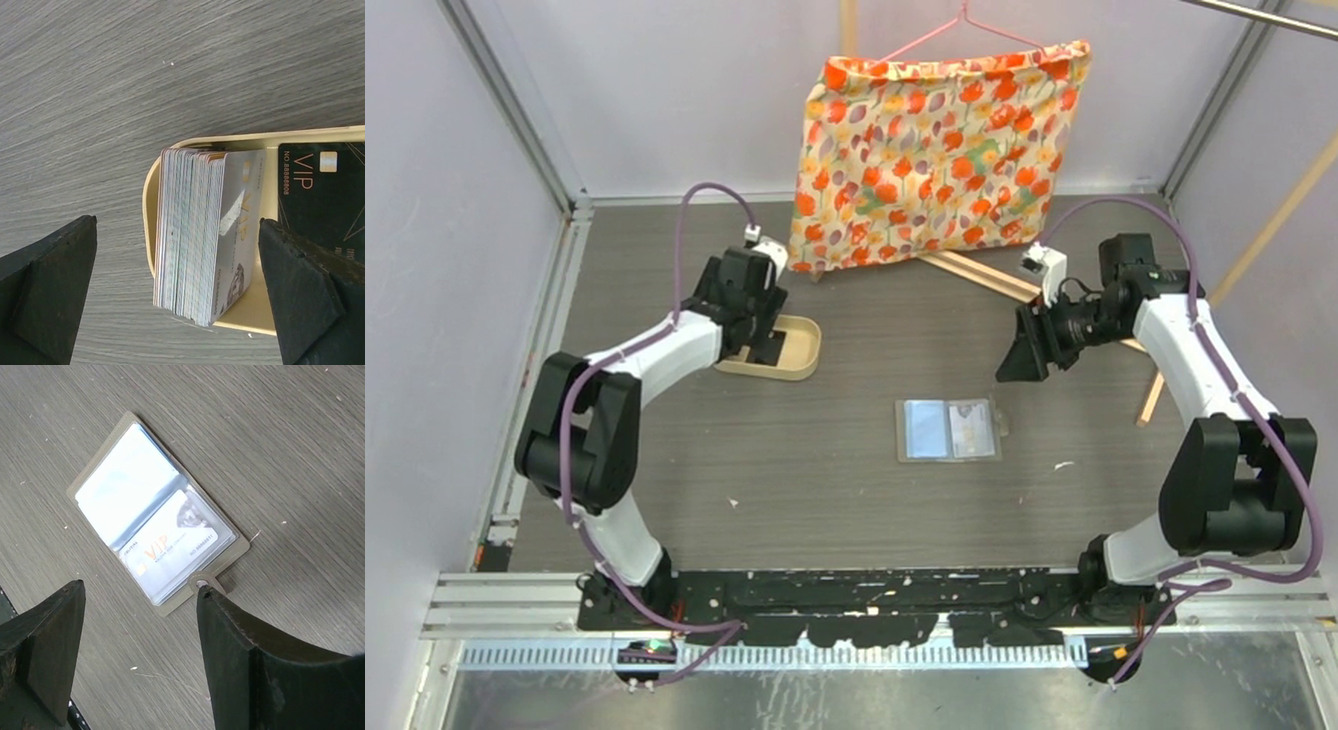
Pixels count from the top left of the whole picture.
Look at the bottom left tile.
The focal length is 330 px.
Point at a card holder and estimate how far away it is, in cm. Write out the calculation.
Pixel: (157, 513)
Edge pixels: (114, 554), (199, 482)
Apparent size = √((199 - 114)² + (554 - 482)²) = 111 px
Real size ≈ 10.2 cm
Distance from the camera = focal length × real size / apparent size = 330 × 10.2 / 111 = 30.3 cm
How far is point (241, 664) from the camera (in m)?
0.082
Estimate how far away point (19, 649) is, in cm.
7.7
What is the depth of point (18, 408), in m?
0.359
